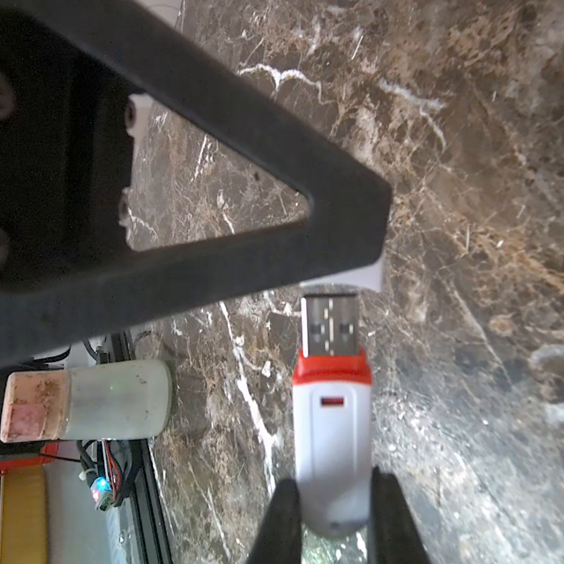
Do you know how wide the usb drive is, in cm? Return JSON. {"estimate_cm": 1.7}
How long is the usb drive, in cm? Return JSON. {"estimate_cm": 5.4}
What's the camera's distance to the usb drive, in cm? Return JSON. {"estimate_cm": 8.4}
